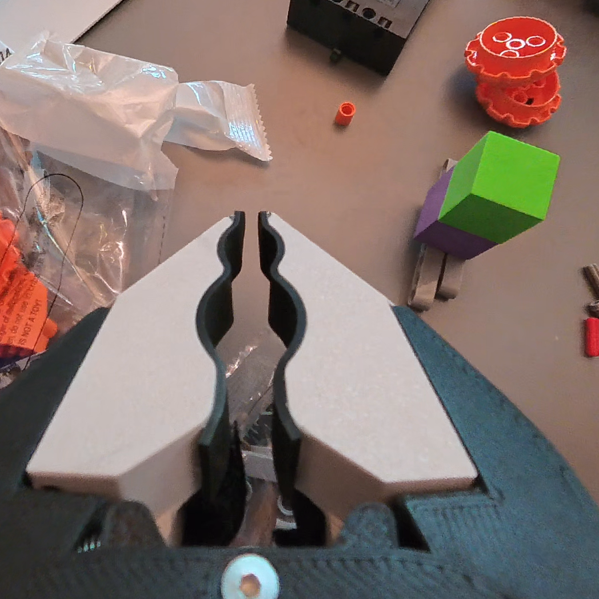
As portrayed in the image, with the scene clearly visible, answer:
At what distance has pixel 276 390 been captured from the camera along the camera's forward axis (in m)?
0.08

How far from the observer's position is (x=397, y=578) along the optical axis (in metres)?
0.05

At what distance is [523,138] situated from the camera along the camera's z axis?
0.23m

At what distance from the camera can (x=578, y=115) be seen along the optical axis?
0.771ft

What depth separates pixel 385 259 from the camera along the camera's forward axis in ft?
0.67

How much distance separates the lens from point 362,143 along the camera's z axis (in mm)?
213

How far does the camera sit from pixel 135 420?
0.07 metres

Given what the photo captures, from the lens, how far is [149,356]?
8.2 centimetres

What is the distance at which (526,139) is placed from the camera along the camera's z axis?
0.23 meters
